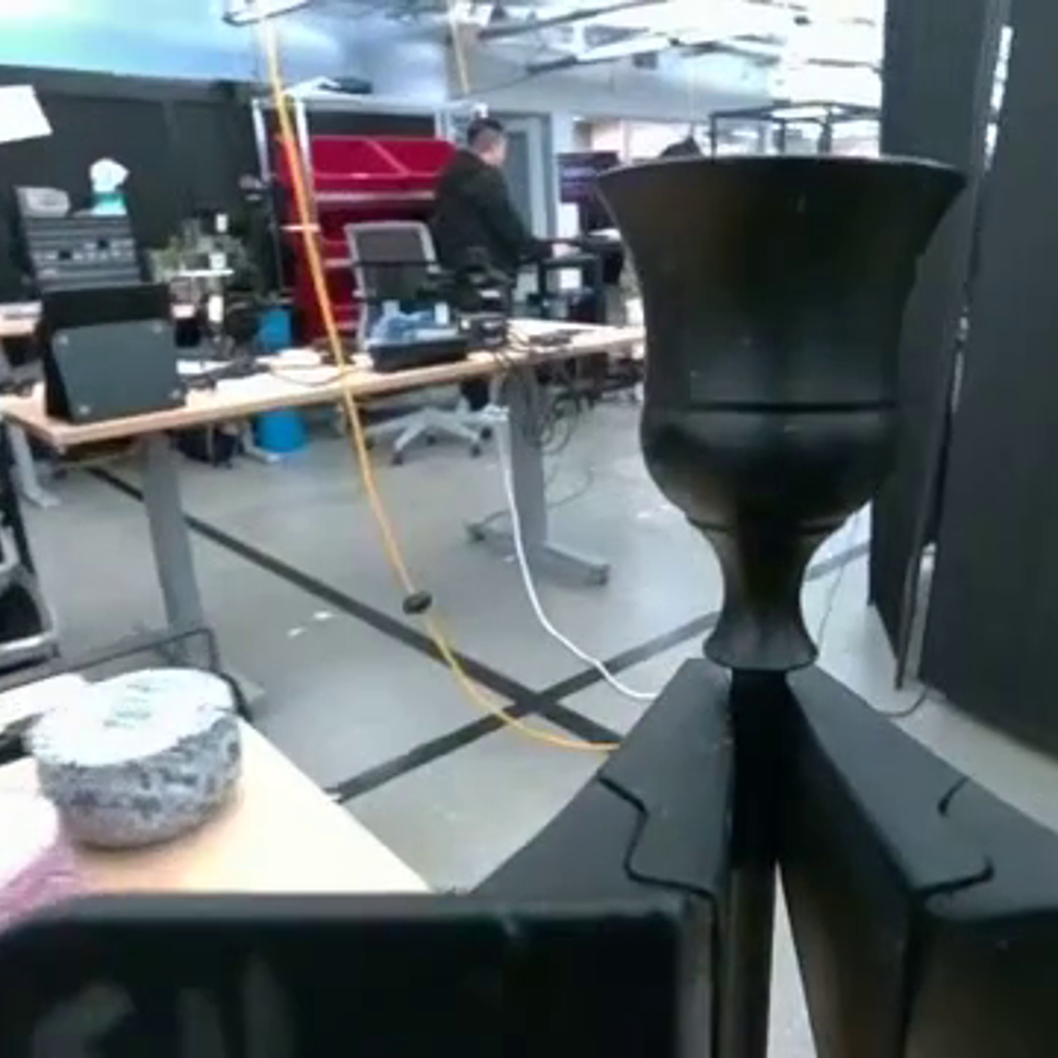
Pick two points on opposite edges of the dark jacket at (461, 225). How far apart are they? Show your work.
Actual span: about 41.9 cm
Endpoints: (435, 241), (509, 198)
Apparent span = sqrt((509 - 435)^2 + (241 - 198)^2) = 86 px
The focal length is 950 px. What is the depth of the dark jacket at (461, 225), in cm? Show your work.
Distance = focal length * actual span / apparent span = 950 * 41.9 / 86 = 462.8 cm
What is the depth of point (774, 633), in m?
0.10
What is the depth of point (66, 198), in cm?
497.0
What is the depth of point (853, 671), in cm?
252.0
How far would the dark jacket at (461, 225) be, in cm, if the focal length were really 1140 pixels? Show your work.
Distance = focal length * actual span / apparent span = 1140 * 41.9 / 86 = 555.4 cm
